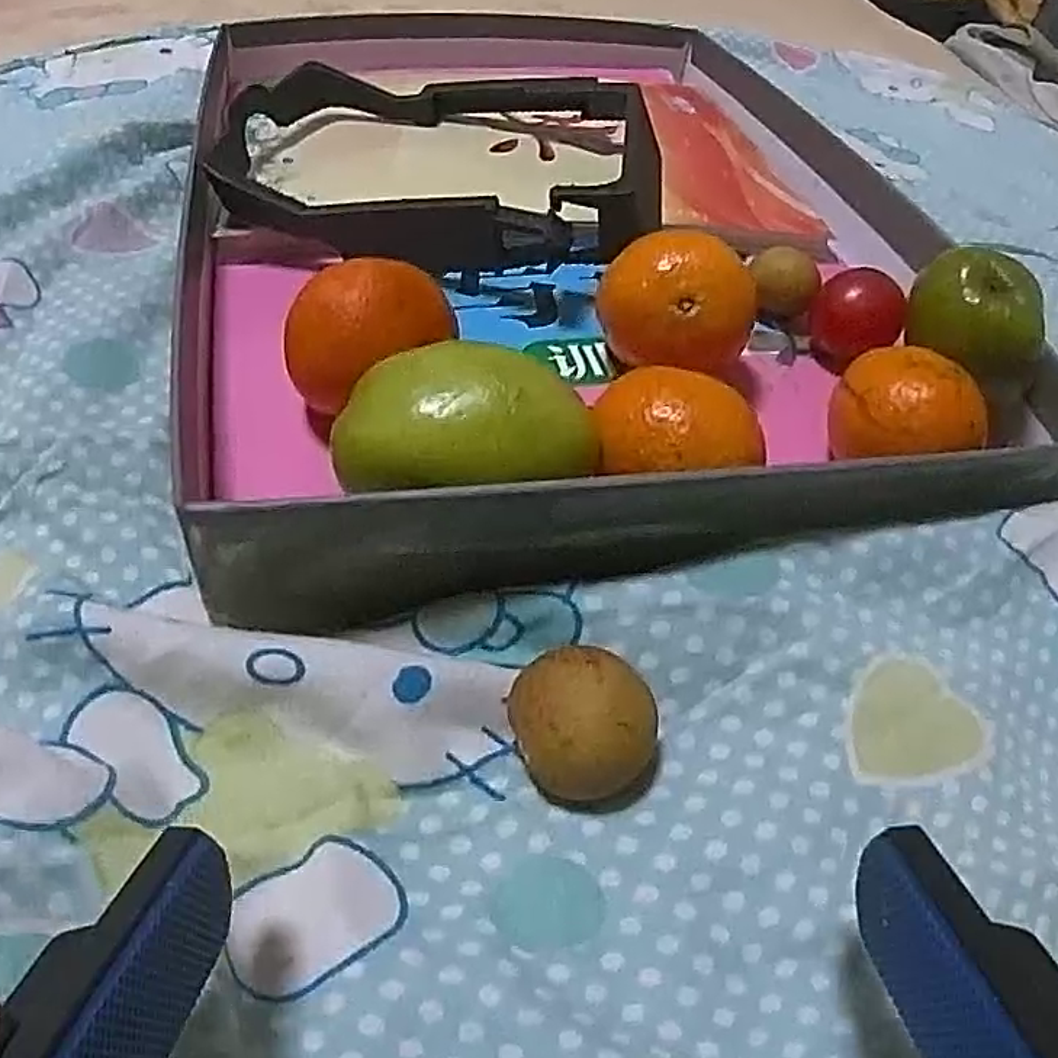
Suppose scene points in front of the lens get negative z values. Which object's z is the maximum of the two, the larger brown fruit located at column 585, row 726 or the red tomato located at column 858, row 312?
A. the red tomato
B. the larger brown fruit
B

Using screen coordinates where y increases downward, is the dy needed to move a cursor from the red tomato located at column 858, row 312 to the larger brown fruit located at column 585, row 726 negative or positive?
A. negative
B. positive
B

If the image were flipped vertically, which would be further left, the red tomato located at column 858, row 312 or the green oval fruit located at column 462, row 417?
A. the green oval fruit
B. the red tomato
A

Pick the item nearer the photo's left edge: the larger brown fruit located at column 585, row 726 or the red tomato located at column 858, row 312?
A. the red tomato
B. the larger brown fruit
B

If a function returns true when its first argument is farther from the camera, does `check(the red tomato located at column 858, row 312, the larger brown fruit located at column 585, row 726)` return true?
A. yes
B. no
A

